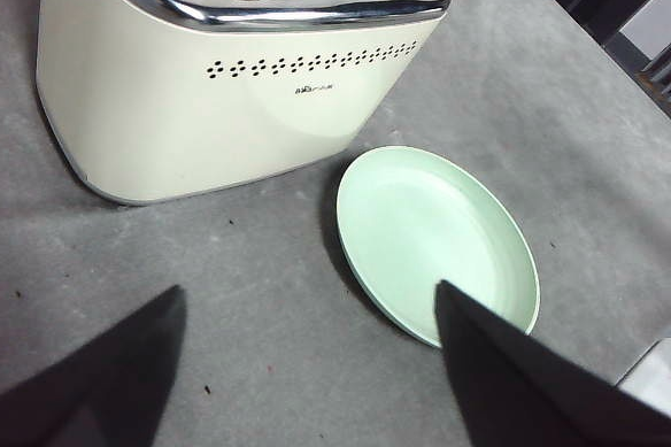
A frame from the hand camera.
Prompt: Turning the photo 90 degrees so its left edge becomes the bottom, would the toaster be below or above the gripper?
Response: below

Prompt: Which side of centre, right or left, is the only one the toaster is present in?
Response: left

